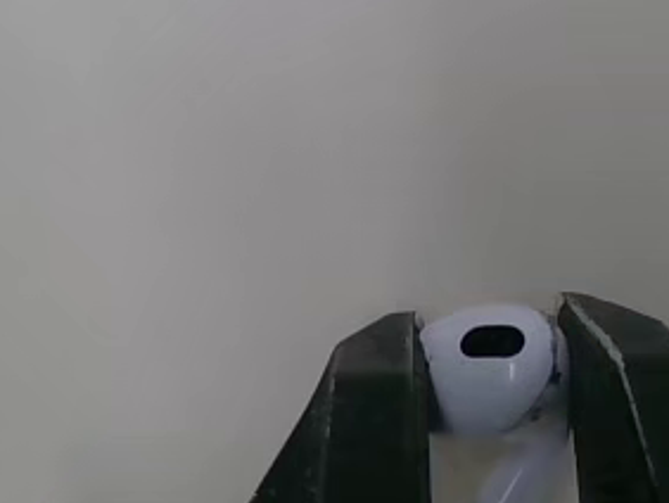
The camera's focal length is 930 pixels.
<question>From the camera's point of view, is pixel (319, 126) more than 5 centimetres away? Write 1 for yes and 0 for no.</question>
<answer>1</answer>
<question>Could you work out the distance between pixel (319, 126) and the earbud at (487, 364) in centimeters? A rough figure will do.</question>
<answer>3 centimetres</answer>
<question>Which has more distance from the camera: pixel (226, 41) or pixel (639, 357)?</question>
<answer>pixel (226, 41)</answer>
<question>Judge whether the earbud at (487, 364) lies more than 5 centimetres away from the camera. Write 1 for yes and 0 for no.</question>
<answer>1</answer>
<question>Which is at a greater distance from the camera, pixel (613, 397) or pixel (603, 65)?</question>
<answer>pixel (603, 65)</answer>
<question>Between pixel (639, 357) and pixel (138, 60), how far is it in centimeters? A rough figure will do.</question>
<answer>6 centimetres</answer>
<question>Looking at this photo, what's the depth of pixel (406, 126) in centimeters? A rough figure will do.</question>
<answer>11 centimetres</answer>
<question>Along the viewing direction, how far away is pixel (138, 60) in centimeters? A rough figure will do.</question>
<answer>11 centimetres</answer>
